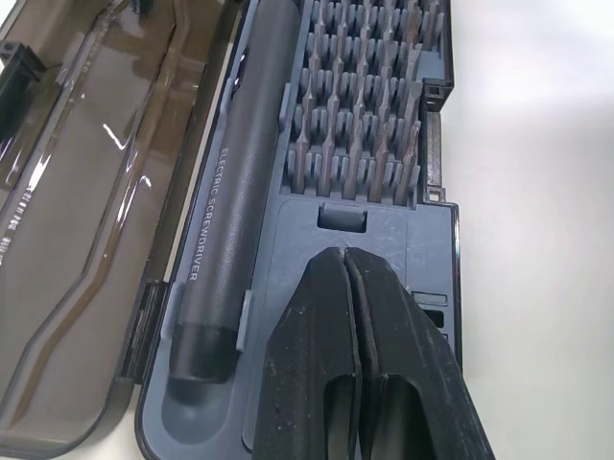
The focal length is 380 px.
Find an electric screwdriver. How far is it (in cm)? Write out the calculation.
Position in the image: (229, 220)
Edge pixels: (211, 191), (265, 201)
Size in pixels = sqrt((265 - 211)**2 + (201 - 191)**2) = 55 px
True size ~ 1.5 cm
Distance from the camera = focal length * true size / size in pixels = 380 * 1.5 / 55 = 10.4 cm
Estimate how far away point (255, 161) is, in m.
0.109
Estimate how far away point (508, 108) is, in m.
0.143
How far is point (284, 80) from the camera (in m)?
0.124
